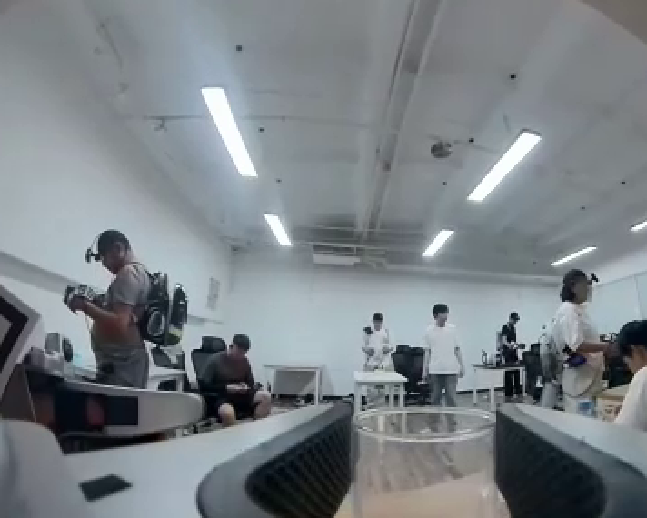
the spot at pixel column 440, row 64 depth estimate ... 2.1 metres
the spot at pixel column 257, row 413 depth estimate ... 2.7 metres
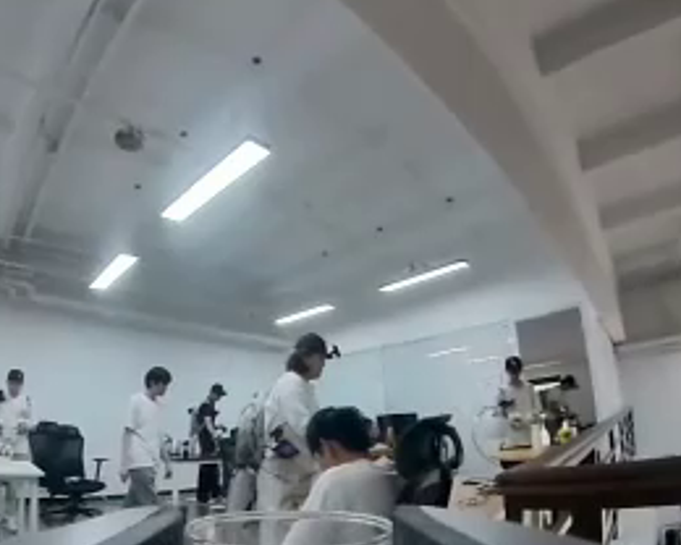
the spot at pixel column 590, row 61 depth estimate ... 2.9 metres
the spot at pixel column 79, row 119 depth estimate ... 2.9 metres
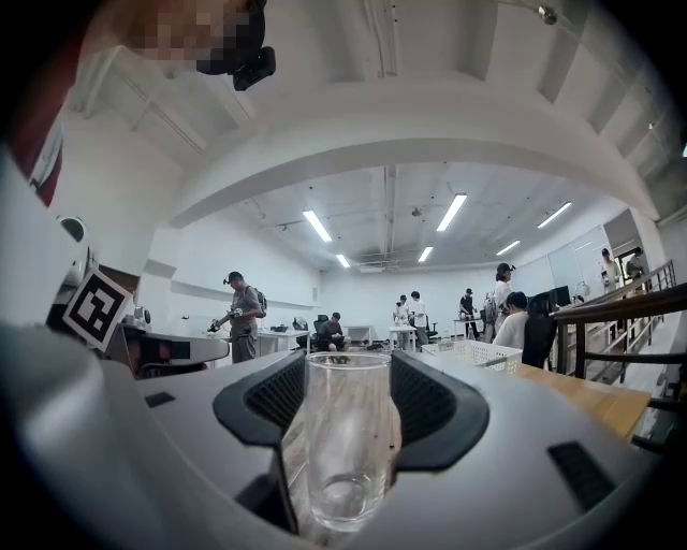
the spot at pixel column 373, row 292 depth estimate ... 6.2 metres
the spot at pixel column 245, row 221 depth estimate ... 3.1 metres
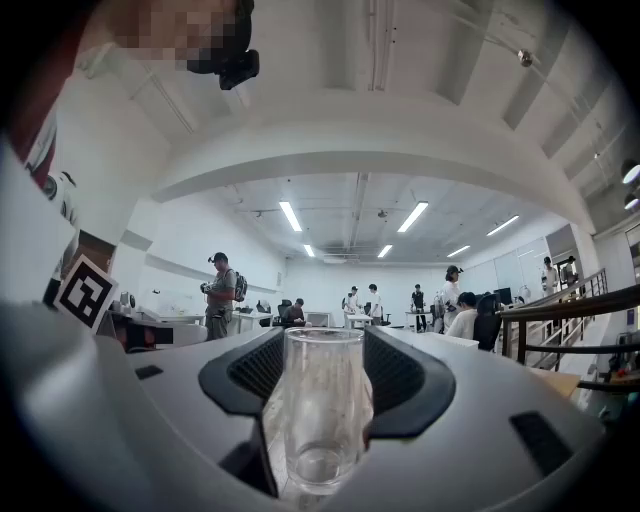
the spot at pixel column 354, row 281 depth estimate ... 6.0 metres
the spot at pixel column 204, row 155 depth estimate ... 1.1 metres
